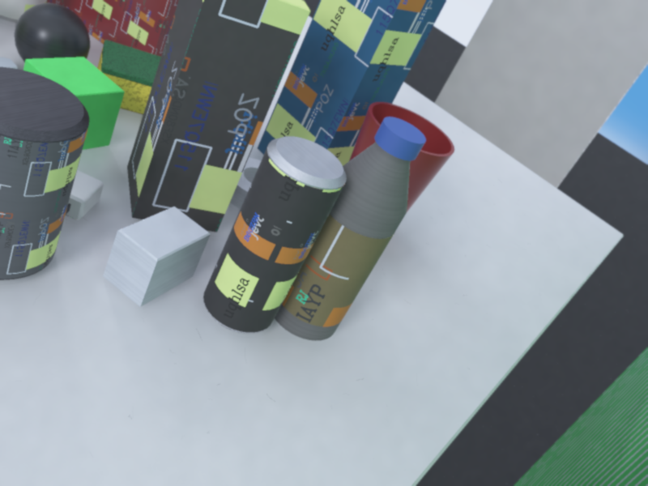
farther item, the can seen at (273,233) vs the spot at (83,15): The spot at (83,15).
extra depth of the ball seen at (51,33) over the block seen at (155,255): 16.0 cm.
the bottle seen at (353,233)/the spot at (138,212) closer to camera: The bottle seen at (353,233).
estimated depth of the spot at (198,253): 47.6 cm.
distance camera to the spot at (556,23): 216.9 cm.
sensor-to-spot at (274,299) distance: 45.3 cm.
